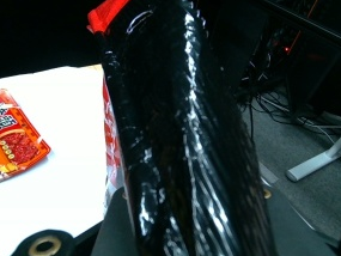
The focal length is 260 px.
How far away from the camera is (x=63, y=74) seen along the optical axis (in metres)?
0.58

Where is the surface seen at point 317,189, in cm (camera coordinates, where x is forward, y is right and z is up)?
(142.2, 78.8, -33.2)

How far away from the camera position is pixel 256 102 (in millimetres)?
1910

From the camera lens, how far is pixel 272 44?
5.889 ft

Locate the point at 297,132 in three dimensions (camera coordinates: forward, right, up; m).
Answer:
(1.753, 0.834, -0.029)

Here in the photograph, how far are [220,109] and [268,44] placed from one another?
6.148 feet

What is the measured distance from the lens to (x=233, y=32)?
152.7cm

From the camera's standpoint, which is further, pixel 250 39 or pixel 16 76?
pixel 250 39

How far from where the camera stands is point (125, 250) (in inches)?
2.39

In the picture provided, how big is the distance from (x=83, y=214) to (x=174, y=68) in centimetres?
34.6

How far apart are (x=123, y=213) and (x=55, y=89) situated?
0.53 m

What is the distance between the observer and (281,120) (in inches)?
71.40

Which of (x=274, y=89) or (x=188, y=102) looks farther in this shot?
(x=274, y=89)

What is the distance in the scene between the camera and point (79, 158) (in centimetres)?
42.7

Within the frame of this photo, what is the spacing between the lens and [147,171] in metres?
0.06

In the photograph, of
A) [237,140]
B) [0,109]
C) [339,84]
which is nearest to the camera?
[237,140]

